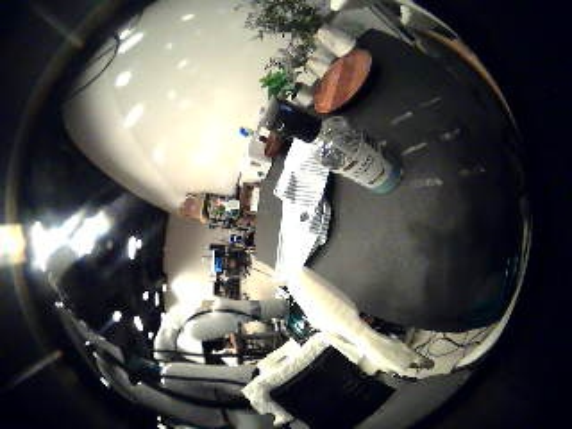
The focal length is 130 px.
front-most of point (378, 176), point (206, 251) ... point (378, 176)
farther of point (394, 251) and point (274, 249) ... point (274, 249)
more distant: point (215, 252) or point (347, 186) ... point (215, 252)
